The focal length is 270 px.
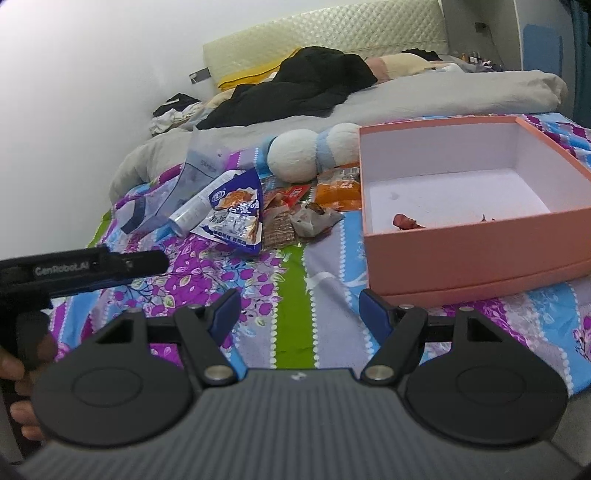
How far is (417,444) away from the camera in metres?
0.034

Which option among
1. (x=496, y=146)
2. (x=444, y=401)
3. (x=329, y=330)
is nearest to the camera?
(x=444, y=401)

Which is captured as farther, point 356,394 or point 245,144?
point 245,144

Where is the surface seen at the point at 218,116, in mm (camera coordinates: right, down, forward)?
(-287, -399, 888)

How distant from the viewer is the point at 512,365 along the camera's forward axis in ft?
0.153

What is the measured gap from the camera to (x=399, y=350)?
0.065 meters

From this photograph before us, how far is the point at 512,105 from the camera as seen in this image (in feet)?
2.018

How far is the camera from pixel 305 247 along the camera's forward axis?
0.434 m

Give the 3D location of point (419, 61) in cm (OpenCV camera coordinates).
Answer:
(57.1, -79.7, 103.6)

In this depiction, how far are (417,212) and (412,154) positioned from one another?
129 mm

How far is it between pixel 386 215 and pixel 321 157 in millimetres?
187

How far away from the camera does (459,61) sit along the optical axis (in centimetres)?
119.0

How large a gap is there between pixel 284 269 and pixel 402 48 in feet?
6.382

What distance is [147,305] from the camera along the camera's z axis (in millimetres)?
406

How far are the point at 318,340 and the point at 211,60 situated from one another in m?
2.135

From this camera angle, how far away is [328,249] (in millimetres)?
415

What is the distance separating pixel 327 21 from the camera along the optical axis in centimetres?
152.2

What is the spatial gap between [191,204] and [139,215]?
0.151 m

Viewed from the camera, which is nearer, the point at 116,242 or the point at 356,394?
the point at 356,394

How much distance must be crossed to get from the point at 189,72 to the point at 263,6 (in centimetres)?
79.7

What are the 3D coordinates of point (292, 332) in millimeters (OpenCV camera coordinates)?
(-9, 124, 312)

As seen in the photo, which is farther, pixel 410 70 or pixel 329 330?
pixel 410 70

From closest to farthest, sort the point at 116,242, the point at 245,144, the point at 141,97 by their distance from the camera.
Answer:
the point at 116,242 < the point at 245,144 < the point at 141,97
